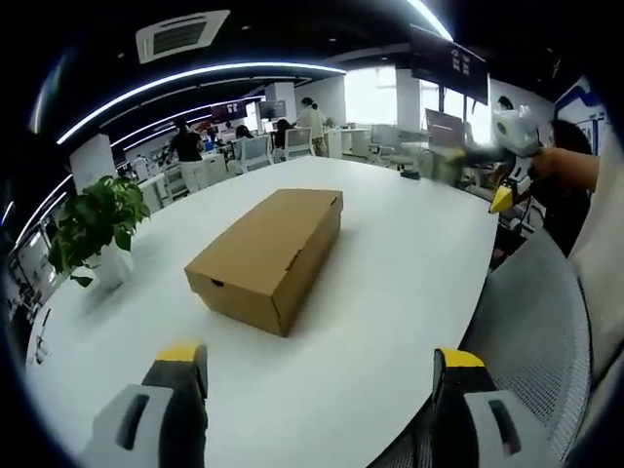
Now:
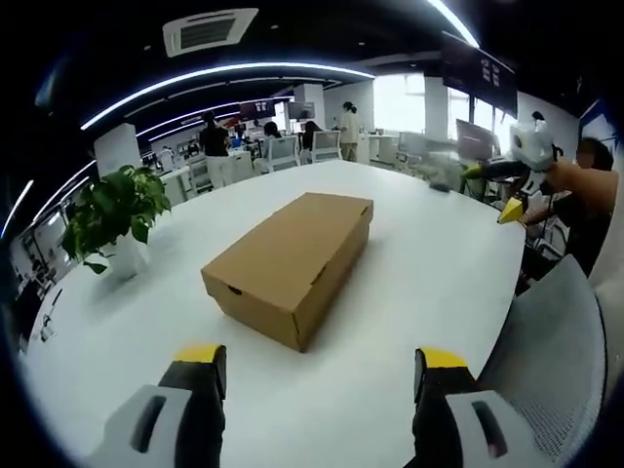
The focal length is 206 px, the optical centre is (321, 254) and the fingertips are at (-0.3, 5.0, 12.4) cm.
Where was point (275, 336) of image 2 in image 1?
[257, 325]
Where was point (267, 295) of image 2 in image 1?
[247, 283]
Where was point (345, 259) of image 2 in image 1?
[318, 249]
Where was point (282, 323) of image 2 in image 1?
[263, 310]
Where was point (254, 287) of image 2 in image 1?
[235, 277]
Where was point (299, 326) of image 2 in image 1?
[279, 309]
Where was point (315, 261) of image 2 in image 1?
[288, 250]
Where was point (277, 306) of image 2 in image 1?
[256, 292]
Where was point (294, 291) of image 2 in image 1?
[271, 277]
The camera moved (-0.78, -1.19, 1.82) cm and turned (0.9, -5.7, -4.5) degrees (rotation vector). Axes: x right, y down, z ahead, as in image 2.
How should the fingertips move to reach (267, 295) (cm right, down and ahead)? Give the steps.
In image 1: (247, 283)
Lens distortion: small
Corrected for the turn = (247, 283) rotated by (-0.9, 5.7, 4.5) degrees = (267, 280)
Disparity in y = 280 - 295 = -15 px
Pixels from centre = 280 - 254 = 26 px
Depth = (focal length * move down - pixels from centre * move ahead) / disparity = (206 * (-1.19) - 26 * 1.82) / (-15) = (-245.14 - 47.32) / (-15) = -292.46 / (-15) = 19.5 cm
Right of the camera ~ -5.3 cm
Down from the camera ~ 4.1 cm
Offset = (right, down, depth) - fingertips = (-5.3, 4.1, 19.5) - (-0.3, 5.0, 12.4) = (-5.0, -0.9, 7.1) cm
Between the fingers? no
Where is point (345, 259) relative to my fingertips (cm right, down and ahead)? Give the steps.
In image 1: (318, 249)
Lens distortion: small
Corrected for the turn = (318, 249) rotated by (-0.9, 5.7, 4.5) degrees = (339, 253)
Disparity in x = 339 - 345 = -6 px, too small to triangulate
Depth ~ 31.1 cm
Right of the camera = (x - centre x) * depth / focal length = (345 - 321) * 31.1 / 206 = 3.6 cm
Down from the camera = (y - centre y) * depth / focal length = (259 - 254) * 31.1 / 206 = 0.8 cm
Offset = (right, down, depth) - fingertips = (3.6, 0.8, 31.1) - (-0.3, 5.0, 12.4) = (3.9, -4.2, 18.7) cm
Between the fingers? no
